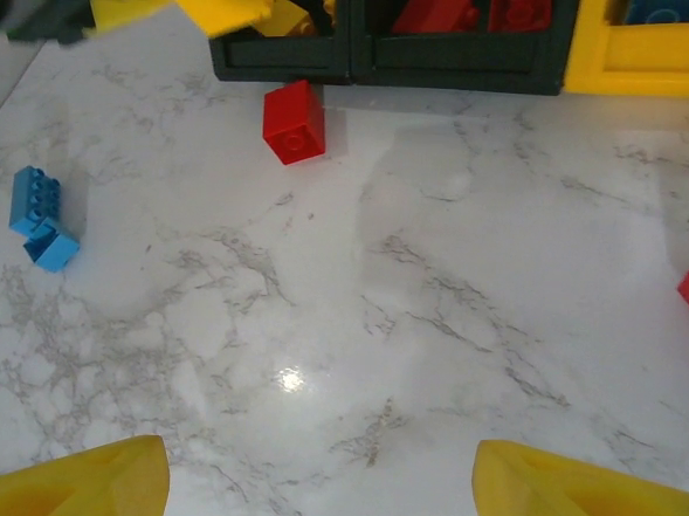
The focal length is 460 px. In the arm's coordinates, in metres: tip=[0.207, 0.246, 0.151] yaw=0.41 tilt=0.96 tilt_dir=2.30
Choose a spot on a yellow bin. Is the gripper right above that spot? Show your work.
Yellow bin: pixel (615, 59)
Spot straight below the gripper: (445, 491)
Offset right in the image: about 0.106 m
Offset up in the image: about 0.178 m
Image right, in the arm's axes = (cos(yaw), sin(yaw)) = (cos(0.41), sin(0.41)) = (0.917, 0.399)
Image up, in the arm's axes = (-sin(yaw), cos(yaw)) = (-0.399, 0.917)
Move = offset right * image right + offset up * image up = 0.106 * (0.917, 0.399) + 0.178 * (-0.399, 0.917) = (0.026, 0.206) m
Target = tip + move = (0.207, 0.246) + (0.026, 0.206) = (0.233, 0.452) m
Distance to move = sqrt(0.026^2 + 0.206^2) = 0.208 m
Lined up (within 0.02 m)? 0.208 >= 0.02, so no
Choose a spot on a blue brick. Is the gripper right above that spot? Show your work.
Blue brick: pixel (35, 192)
Spot straight below the gripper: (445, 491)
Offset right in the image: about -0.319 m
Offset up in the image: about 0.240 m
Image right, in the arm's axes = (cos(yaw), sin(yaw)) = (cos(0.41), sin(0.41)) = (0.917, 0.399)
Image up, in the arm's axes = (-sin(yaw), cos(yaw)) = (-0.399, 0.917)
Move = offset right * image right + offset up * image up = -0.319 * (0.917, 0.399) + 0.240 * (-0.399, 0.917) = (-0.388, 0.093) m
Target = tip + move = (0.207, 0.246) + (-0.388, 0.093) = (-0.181, 0.339) m
Distance to move = sqrt((-0.388)^2 + 0.093^2) = 0.399 m
Lined up (within 0.02 m)? 0.399 >= 0.02, so no
